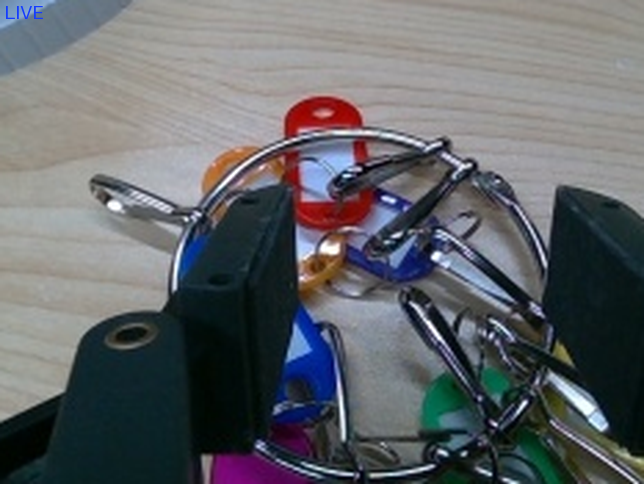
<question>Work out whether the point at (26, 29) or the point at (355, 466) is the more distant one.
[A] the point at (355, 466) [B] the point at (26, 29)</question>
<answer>B</answer>
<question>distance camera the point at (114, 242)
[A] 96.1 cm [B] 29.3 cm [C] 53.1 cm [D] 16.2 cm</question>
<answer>D</answer>
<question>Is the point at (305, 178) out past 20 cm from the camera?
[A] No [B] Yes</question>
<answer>A</answer>
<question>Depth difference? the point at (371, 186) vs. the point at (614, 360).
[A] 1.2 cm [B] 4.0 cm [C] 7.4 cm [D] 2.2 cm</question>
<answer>C</answer>
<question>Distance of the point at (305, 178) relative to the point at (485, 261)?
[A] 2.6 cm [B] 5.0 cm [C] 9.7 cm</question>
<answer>B</answer>
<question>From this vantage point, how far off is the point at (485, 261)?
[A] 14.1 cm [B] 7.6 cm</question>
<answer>A</answer>
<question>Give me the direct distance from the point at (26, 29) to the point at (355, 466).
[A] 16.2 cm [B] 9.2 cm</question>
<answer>A</answer>
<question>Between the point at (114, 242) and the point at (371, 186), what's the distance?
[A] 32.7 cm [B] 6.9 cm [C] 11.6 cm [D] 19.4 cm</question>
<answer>B</answer>
